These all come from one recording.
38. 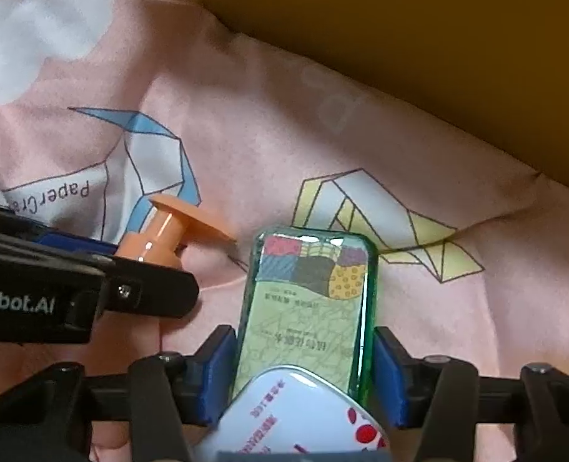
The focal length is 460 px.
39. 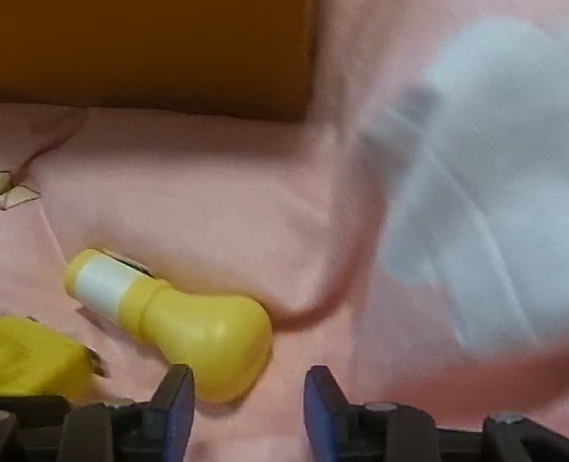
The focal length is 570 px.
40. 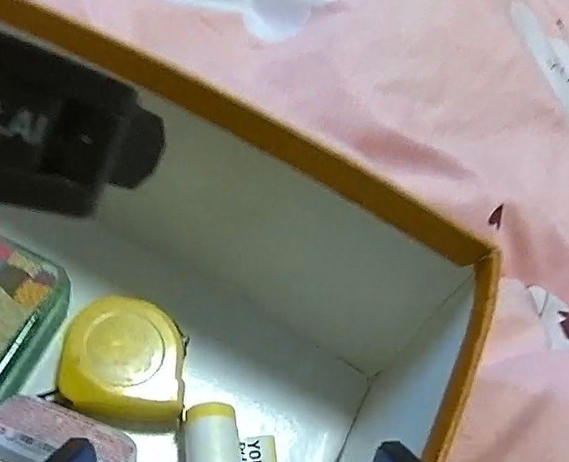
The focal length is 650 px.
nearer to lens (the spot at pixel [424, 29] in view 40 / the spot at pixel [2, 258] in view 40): the spot at pixel [2, 258] in view 40
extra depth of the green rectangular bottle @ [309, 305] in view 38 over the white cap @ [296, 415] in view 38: 1 inch
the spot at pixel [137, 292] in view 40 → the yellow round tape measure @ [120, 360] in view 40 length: 2 inches
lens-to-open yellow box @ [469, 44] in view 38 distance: 5 inches
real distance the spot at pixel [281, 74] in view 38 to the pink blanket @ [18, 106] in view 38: 5 inches
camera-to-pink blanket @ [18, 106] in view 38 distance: 7 inches
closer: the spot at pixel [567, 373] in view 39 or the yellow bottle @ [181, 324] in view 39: the spot at pixel [567, 373] in view 39
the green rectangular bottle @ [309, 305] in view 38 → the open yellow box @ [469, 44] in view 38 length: 4 inches
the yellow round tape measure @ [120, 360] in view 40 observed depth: 10 inches
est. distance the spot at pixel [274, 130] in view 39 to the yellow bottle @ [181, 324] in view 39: 4 inches
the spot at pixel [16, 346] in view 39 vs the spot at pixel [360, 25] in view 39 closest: the spot at pixel [16, 346] in view 39
